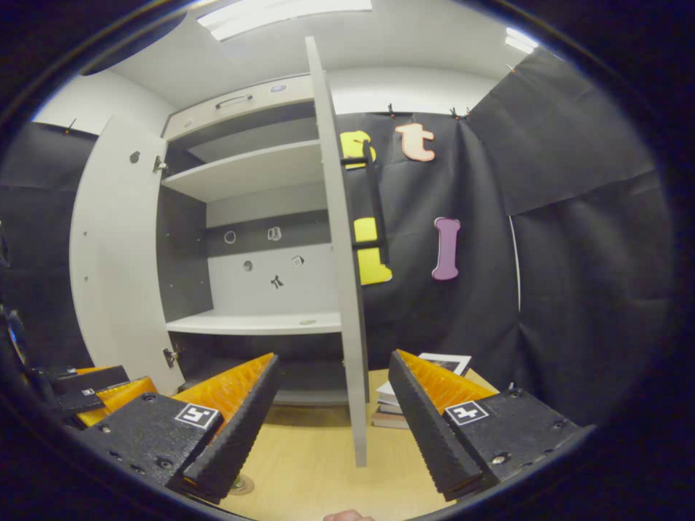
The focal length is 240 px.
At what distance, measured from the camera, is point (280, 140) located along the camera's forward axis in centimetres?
61.5

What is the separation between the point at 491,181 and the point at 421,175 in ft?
1.129

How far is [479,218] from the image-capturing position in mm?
875

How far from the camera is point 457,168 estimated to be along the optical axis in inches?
35.14

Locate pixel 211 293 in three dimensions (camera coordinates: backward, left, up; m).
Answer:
(-0.715, 0.481, -0.132)

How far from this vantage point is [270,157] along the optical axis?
47.3cm

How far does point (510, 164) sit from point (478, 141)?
0.251m

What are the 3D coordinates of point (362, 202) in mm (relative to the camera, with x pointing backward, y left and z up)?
(-896, -62, 263)

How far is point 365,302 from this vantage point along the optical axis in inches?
34.93

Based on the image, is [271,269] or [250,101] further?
[271,269]

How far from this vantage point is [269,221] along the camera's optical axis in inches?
28.09

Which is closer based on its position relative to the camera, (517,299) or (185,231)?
(185,231)

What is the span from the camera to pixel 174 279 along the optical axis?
0.514 meters

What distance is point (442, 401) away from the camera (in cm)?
8.2

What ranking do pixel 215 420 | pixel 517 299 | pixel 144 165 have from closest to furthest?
pixel 215 420 → pixel 144 165 → pixel 517 299

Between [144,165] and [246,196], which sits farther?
[246,196]

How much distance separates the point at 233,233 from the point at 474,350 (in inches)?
45.52

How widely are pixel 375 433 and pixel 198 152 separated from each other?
1046mm

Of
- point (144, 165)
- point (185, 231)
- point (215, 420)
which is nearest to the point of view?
point (215, 420)

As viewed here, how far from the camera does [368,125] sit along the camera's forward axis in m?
0.969

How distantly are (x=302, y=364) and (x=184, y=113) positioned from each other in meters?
0.994

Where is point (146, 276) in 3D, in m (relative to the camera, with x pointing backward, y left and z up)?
(-0.399, 0.478, -0.039)

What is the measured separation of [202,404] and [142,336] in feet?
1.656
